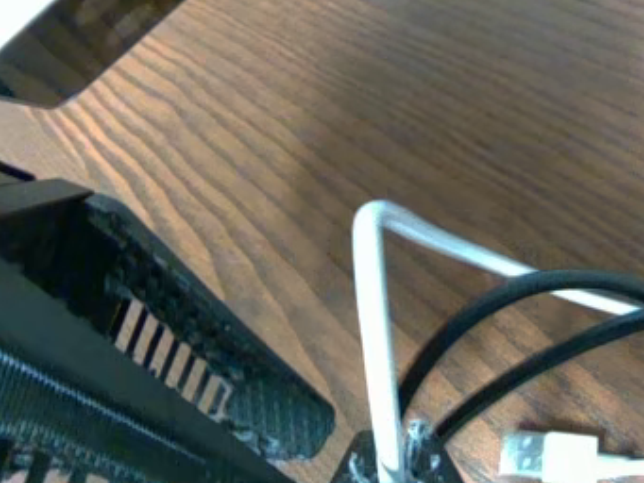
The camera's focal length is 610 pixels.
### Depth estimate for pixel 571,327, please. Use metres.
about 0.178 m

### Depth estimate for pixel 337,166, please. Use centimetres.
about 25.0 cm

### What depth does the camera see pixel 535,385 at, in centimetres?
about 17.8 cm

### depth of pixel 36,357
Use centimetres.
about 7.3 cm

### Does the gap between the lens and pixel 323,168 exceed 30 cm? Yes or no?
no

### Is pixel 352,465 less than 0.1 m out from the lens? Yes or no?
yes

